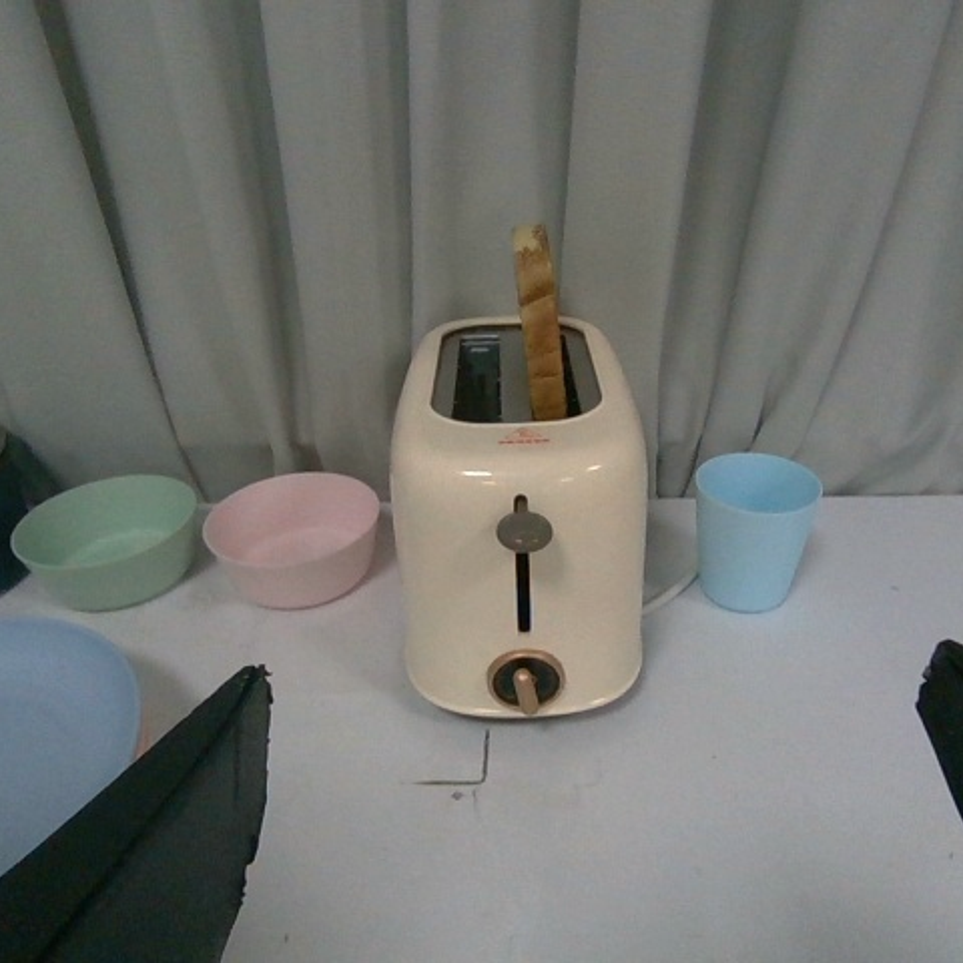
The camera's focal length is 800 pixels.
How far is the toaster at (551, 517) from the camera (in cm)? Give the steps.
True span ≈ 12.0 cm
Endpoints: (394, 517), (645, 517)
Span in pixels = 645 - 394 = 251 px
Distance = focal length * true span / span in pixels = 800 * 12.0 / 251 = 38.2 cm
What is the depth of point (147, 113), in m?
0.467
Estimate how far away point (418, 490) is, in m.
0.370
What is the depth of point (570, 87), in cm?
45.7
